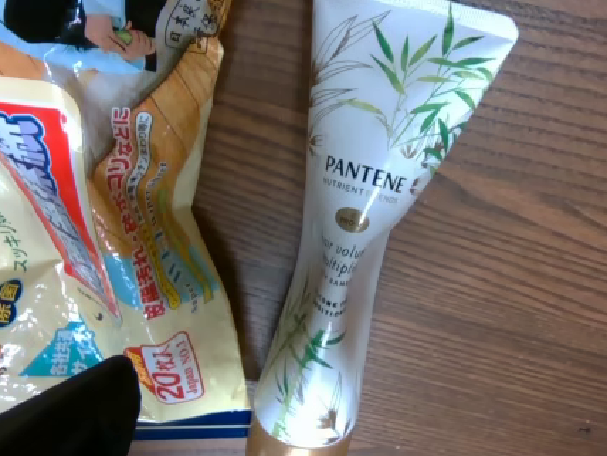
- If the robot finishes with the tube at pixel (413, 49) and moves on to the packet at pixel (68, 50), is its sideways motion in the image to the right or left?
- left
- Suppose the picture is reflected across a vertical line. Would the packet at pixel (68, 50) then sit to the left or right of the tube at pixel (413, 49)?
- right
